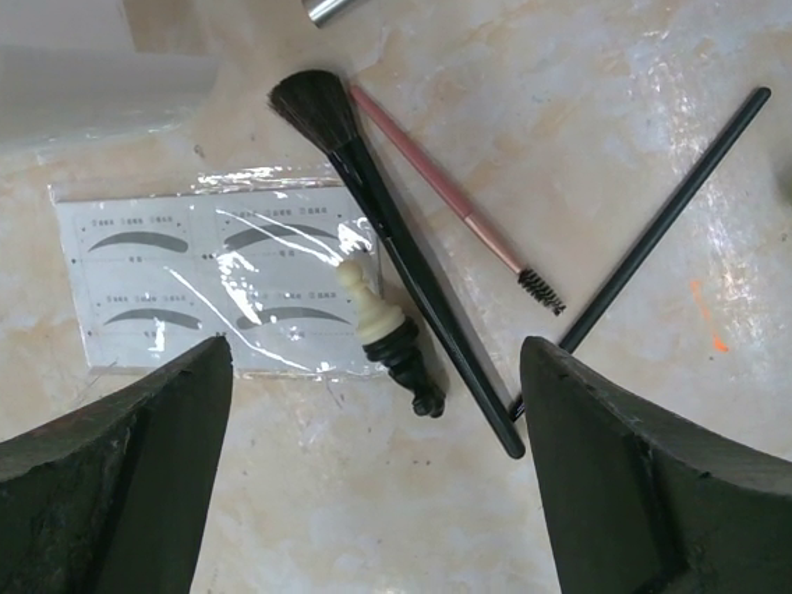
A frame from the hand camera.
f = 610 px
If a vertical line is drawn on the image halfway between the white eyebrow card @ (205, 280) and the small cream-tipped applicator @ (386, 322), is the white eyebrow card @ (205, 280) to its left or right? left
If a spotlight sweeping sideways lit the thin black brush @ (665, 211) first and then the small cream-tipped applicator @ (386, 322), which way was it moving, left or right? left
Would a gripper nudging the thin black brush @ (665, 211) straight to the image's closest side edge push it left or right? right
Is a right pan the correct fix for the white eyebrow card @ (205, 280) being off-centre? no
